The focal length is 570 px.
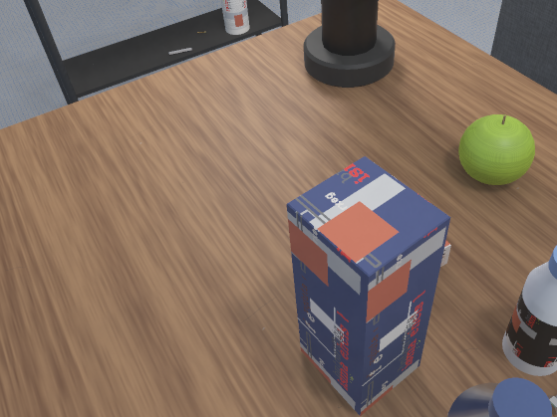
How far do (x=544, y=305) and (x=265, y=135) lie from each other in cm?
39.4

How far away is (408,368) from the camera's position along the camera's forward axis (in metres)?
0.460

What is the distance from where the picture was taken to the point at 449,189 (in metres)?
0.613

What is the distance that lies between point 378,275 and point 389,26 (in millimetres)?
630

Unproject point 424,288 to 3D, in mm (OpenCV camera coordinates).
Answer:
(99, 54, 381)

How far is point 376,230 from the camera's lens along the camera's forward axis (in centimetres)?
33.8

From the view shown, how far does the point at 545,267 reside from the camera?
408 millimetres

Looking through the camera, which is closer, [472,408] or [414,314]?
[472,408]

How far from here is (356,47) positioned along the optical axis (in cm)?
73.6

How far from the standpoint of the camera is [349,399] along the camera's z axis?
1.486ft

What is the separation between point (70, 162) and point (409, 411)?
48.3cm

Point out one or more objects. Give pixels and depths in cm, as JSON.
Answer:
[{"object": "box", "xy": [365, 278], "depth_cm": 32.1}, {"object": "bottle", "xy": [552, 310], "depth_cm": 40.2}]

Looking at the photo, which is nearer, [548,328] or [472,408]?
[472,408]

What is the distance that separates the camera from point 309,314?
430 mm

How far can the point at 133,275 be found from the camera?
0.567 metres

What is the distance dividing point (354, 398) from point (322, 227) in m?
0.171

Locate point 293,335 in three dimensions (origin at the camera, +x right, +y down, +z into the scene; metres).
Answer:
(0.013, 0.113, 0.506)
